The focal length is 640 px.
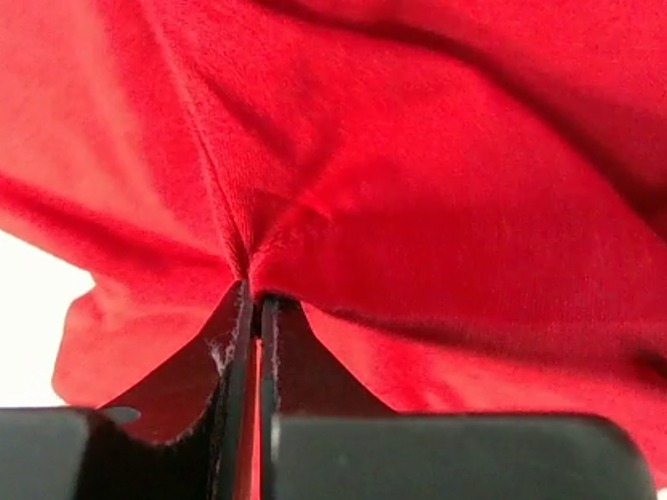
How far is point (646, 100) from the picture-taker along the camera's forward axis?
0.143 metres

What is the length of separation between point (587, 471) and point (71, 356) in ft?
0.895

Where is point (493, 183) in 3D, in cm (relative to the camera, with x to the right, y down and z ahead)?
(3.9, -1.7, 16.0)

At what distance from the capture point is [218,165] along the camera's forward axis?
17.5cm

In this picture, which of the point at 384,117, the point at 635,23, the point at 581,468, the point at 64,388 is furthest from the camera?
the point at 64,388

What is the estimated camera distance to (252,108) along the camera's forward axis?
6.55 inches

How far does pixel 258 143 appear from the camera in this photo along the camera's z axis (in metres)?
0.171

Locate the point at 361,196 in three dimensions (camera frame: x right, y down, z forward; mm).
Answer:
(7, -15, 171)

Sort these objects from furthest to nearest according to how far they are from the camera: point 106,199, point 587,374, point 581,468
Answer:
point 106,199 > point 587,374 > point 581,468

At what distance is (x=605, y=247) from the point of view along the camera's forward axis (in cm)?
16.0

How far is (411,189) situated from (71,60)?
0.109 meters

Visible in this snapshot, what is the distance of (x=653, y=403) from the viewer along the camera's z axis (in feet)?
0.583

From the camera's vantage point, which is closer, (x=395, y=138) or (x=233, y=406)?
(x=233, y=406)

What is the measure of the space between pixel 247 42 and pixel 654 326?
12.4 centimetres

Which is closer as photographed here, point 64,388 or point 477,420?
point 477,420

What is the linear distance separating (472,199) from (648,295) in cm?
4.8

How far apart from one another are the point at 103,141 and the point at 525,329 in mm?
139

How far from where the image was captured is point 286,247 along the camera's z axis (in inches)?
6.85

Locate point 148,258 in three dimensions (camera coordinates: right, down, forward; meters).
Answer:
(-0.066, 0.003, 0.222)

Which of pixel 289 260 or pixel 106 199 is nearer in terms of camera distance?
pixel 289 260

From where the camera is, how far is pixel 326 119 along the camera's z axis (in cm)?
16.3

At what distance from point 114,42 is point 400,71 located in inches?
3.23

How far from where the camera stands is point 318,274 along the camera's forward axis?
176mm
